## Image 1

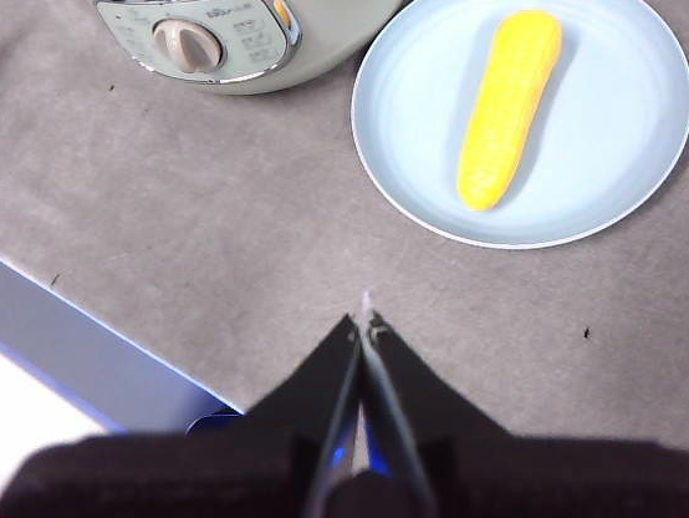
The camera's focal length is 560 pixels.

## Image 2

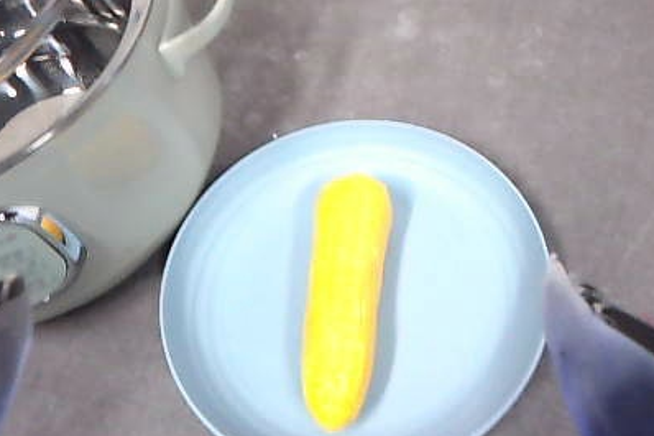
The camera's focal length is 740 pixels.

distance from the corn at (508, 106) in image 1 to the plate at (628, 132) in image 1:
3 inches.
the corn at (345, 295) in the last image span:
5 inches.
